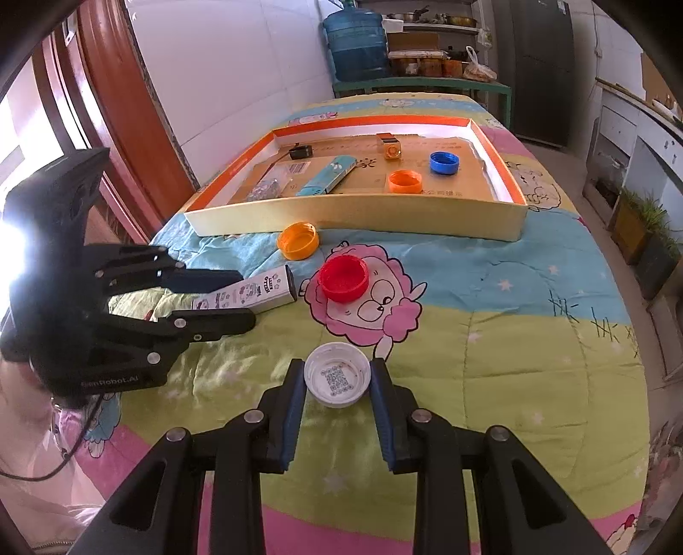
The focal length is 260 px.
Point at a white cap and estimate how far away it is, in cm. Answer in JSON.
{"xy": [337, 369], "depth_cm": 11.4}
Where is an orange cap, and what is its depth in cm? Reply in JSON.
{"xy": [299, 239], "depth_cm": 19.6}
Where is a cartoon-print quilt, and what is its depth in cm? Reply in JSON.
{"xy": [518, 336], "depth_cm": 12.1}
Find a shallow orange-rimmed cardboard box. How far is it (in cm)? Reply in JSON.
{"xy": [499, 218], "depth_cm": 15.1}
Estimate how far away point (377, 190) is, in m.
0.224
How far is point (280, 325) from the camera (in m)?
0.157
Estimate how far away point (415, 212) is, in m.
0.169
